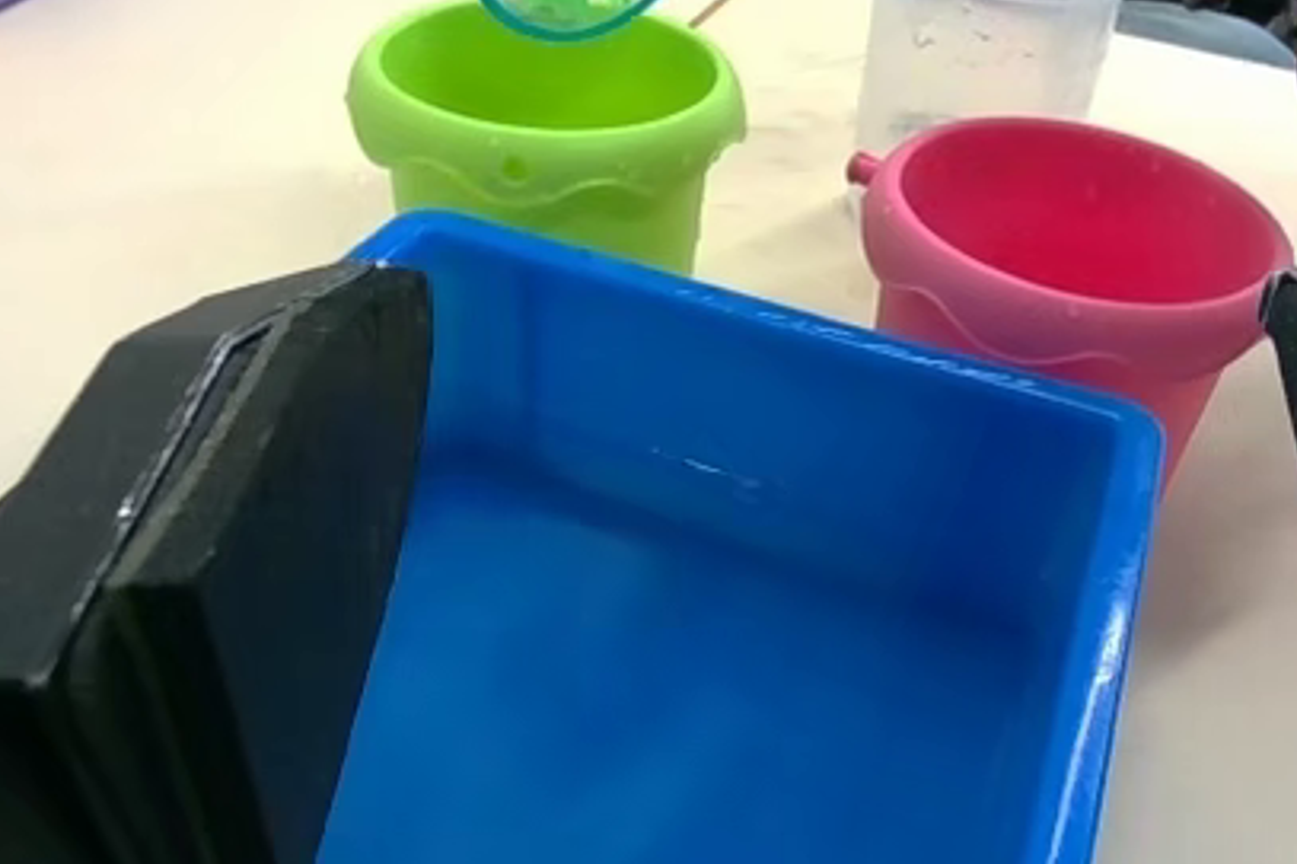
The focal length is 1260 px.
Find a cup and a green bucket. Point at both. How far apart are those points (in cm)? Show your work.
Cup: pixel (992, 20), depth ≈ 39.6 cm
Green bucket: pixel (587, 141), depth ≈ 32.0 cm
Offset across the image ≈ 12.8 cm
Depth offset = 39.6 − 32.0 = 7.6 cm
Total distance = √(offset across the image² + depth offset²) = √(12.8² + 7.6²) = 14.9 cm
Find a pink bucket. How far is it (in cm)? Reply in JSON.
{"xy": [1078, 253], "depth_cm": 36.5}
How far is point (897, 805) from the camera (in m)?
0.255
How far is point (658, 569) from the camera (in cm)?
30.4
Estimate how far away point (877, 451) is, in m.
0.287
